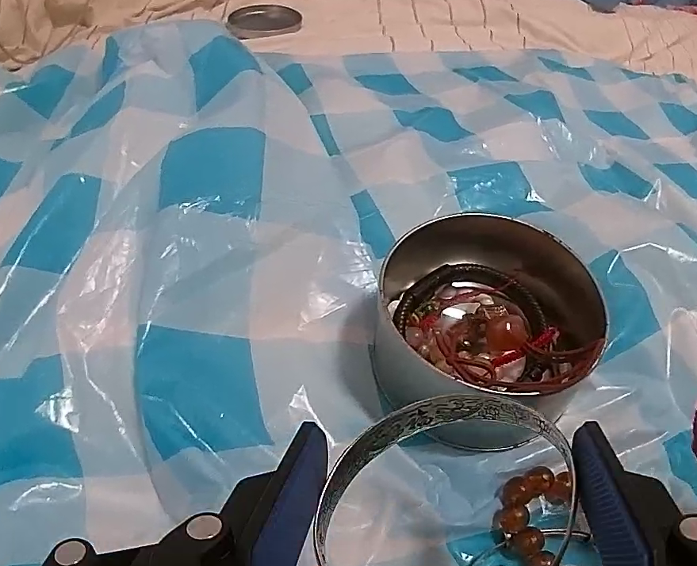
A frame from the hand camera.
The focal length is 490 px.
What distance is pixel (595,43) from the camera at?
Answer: 67.1 centimetres.
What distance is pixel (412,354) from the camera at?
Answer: 17.3 centimetres.
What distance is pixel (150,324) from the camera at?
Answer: 19.5 centimetres.
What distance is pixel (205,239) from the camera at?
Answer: 21.8 centimetres.
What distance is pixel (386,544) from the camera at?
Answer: 15.7 centimetres.
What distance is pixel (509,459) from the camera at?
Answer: 18.5 centimetres.
